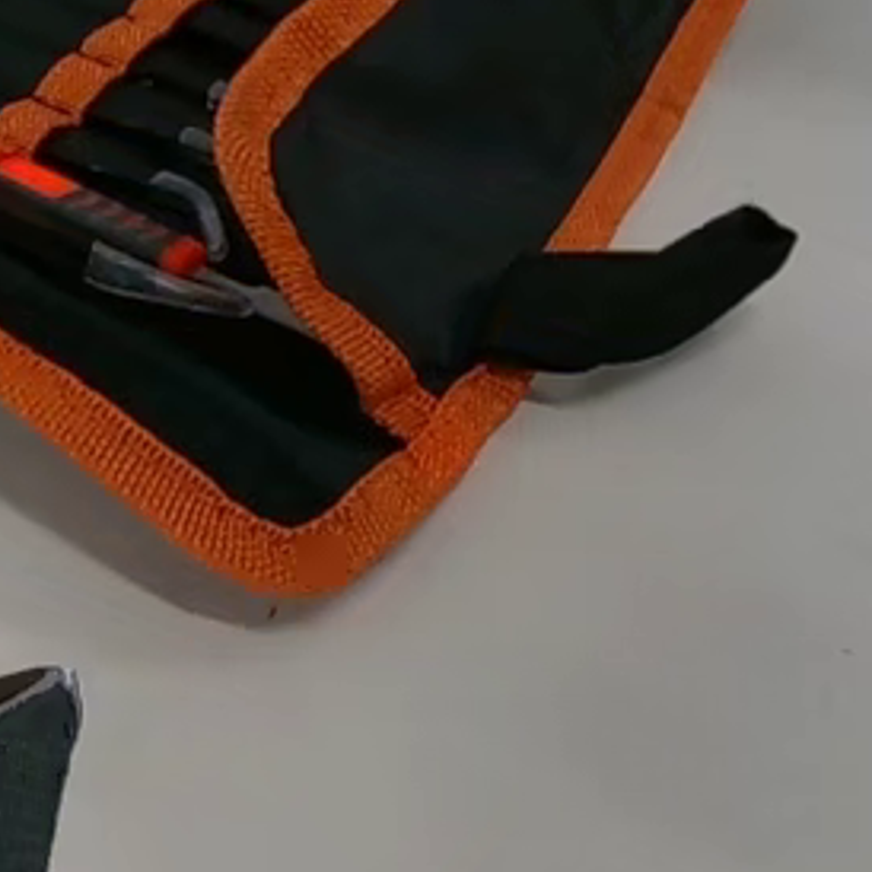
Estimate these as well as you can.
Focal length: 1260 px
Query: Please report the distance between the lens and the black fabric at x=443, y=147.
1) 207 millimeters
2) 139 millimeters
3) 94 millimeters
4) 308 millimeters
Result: 1
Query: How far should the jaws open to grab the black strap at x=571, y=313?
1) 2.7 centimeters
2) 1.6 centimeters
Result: 2
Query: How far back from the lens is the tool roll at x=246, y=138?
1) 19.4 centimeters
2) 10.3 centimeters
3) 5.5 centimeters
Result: 1
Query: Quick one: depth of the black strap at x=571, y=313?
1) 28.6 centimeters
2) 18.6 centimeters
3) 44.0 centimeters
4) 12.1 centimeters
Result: 2
